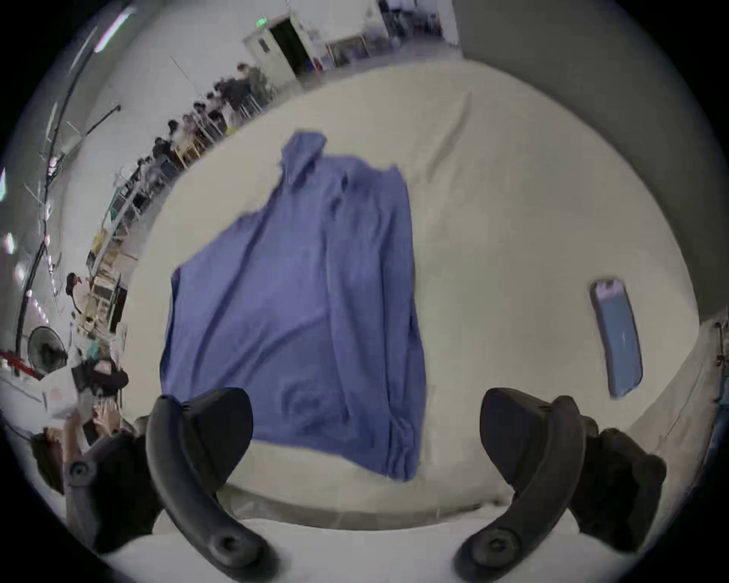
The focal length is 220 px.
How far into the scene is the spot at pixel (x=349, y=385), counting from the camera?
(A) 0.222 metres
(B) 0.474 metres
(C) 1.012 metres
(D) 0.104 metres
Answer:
A
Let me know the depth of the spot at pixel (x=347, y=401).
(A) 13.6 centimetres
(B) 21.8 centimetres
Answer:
B
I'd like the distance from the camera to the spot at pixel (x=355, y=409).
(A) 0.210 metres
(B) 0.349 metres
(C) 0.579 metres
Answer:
A
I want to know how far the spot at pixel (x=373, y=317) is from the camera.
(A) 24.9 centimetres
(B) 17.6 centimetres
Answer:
A
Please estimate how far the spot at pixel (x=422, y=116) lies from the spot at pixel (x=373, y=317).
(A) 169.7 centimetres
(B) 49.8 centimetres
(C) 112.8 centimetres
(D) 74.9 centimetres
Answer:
B
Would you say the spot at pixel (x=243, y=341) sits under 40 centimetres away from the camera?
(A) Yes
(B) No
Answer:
A
